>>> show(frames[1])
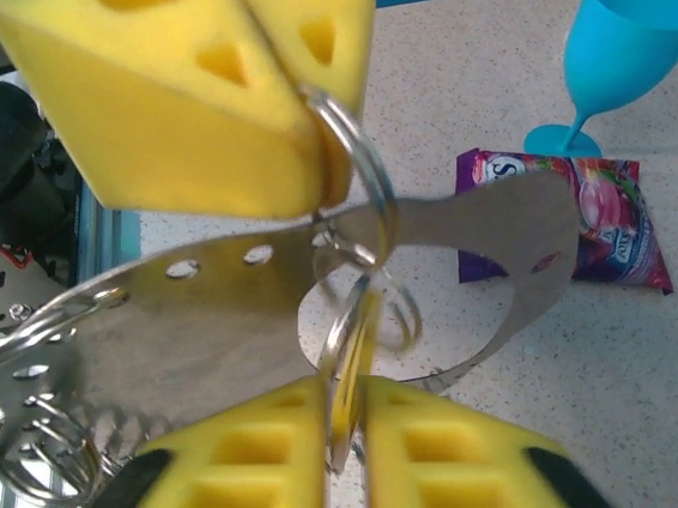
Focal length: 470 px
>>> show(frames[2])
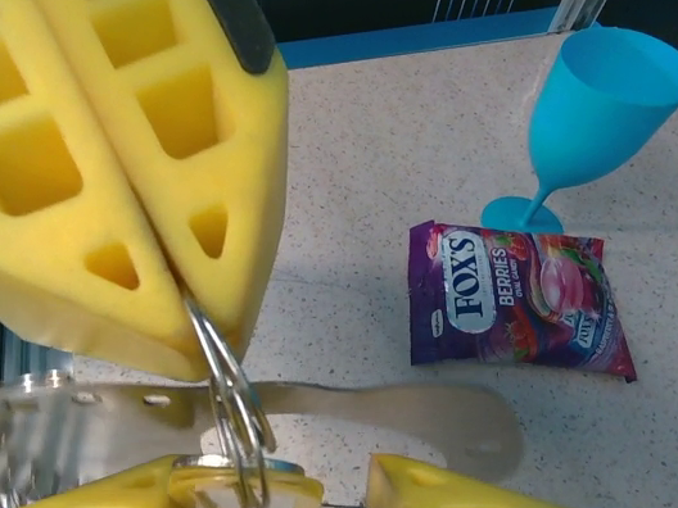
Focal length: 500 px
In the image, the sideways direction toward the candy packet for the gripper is right.
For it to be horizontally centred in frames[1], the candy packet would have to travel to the left.
